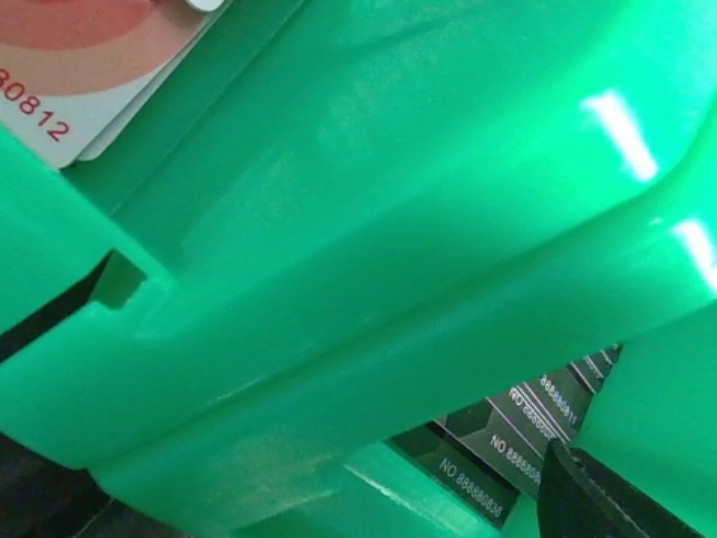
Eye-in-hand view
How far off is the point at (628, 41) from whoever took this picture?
approx. 0.041 metres
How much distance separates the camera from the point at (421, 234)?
approx. 0.045 metres
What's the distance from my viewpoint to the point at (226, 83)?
approx. 0.099 metres
